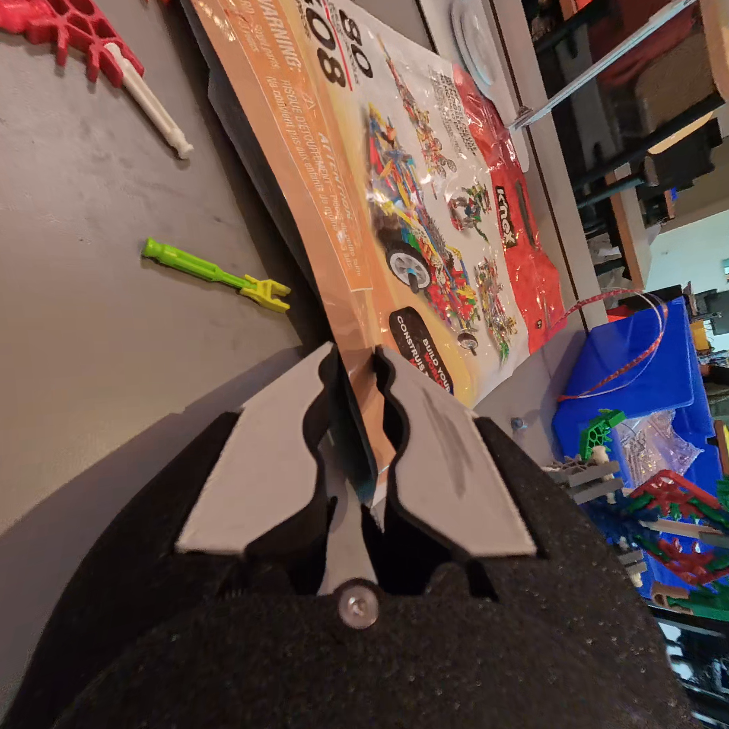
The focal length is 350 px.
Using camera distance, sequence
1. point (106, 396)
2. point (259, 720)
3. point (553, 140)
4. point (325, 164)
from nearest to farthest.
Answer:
point (259, 720) < point (106, 396) < point (325, 164) < point (553, 140)

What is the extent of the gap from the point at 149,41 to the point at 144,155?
45 mm

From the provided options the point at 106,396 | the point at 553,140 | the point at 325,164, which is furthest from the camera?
the point at 553,140

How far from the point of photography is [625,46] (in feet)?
0.924

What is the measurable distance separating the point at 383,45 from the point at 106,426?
0.263 meters

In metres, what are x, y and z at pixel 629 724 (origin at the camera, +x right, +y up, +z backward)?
(0.031, -0.042, -0.039)

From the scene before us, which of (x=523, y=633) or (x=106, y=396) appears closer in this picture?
(x=523, y=633)

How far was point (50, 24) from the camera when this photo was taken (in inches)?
4.02

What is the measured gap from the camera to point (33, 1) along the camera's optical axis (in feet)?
0.333

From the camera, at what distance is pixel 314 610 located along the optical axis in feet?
0.159

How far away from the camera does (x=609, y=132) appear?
1160 millimetres

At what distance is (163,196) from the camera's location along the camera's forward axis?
12.0 centimetres

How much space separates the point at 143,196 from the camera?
0.380ft

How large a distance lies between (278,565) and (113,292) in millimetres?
94

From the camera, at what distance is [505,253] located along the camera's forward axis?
1.024 ft

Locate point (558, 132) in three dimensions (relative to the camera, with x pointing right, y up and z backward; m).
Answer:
(0.656, 0.788, -1.247)

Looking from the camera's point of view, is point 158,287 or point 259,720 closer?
point 259,720

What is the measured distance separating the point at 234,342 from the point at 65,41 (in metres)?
0.095

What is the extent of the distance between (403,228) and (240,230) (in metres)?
0.100

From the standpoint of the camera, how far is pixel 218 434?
0.087m

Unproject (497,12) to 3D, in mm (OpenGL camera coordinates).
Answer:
(160, 424, -451)

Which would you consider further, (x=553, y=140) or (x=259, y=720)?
(x=553, y=140)

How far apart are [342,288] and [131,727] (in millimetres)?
127
